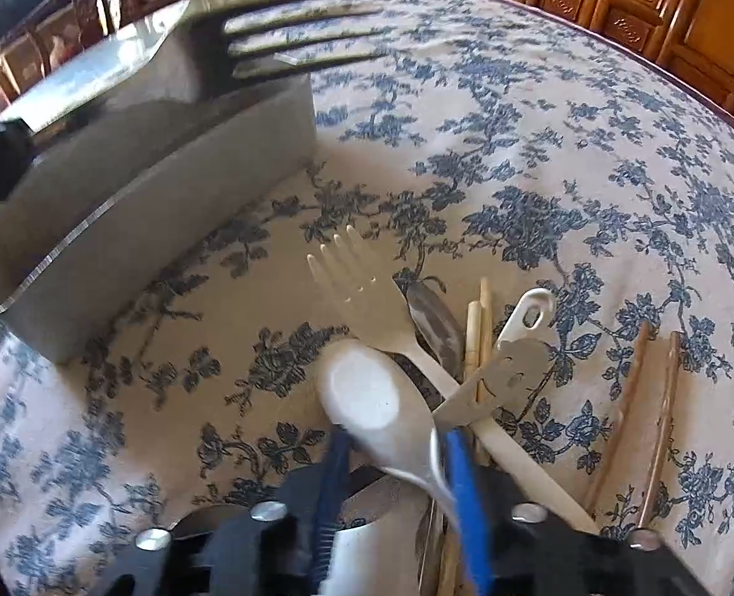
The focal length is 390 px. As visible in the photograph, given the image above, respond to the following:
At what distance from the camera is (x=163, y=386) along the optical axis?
151 millimetres

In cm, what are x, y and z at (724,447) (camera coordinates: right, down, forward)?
(17.7, 6.8, 12.1)

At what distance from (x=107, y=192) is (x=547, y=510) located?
0.990 ft

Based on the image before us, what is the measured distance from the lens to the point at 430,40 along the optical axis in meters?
0.34

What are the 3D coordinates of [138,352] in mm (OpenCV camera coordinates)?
(-108, 23, 160)

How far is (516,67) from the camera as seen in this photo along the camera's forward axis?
31.1cm

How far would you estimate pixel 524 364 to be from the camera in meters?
0.14

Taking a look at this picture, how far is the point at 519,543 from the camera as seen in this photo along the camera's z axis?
0.06 metres

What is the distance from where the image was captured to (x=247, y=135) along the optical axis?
174 millimetres

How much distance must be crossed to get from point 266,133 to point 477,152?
12.9cm

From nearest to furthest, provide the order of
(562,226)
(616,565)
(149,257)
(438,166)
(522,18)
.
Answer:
(616,565) < (149,257) < (562,226) < (438,166) < (522,18)

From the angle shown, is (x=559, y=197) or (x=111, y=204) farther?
(x=559, y=197)

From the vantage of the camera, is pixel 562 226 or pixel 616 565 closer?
pixel 616 565

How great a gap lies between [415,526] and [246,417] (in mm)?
76

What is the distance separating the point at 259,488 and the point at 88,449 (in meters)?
0.09

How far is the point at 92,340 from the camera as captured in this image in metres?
0.16

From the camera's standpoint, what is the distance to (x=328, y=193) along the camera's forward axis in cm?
20.8

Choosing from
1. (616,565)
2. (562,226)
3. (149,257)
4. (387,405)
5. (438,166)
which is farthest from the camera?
(438,166)

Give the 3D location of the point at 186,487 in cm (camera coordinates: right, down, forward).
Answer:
(-7.2, 7.1, 12.7)

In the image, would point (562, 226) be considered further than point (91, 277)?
Yes

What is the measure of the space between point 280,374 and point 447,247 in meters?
0.10

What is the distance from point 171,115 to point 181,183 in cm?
12.6

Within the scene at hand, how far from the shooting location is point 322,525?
0.232 feet
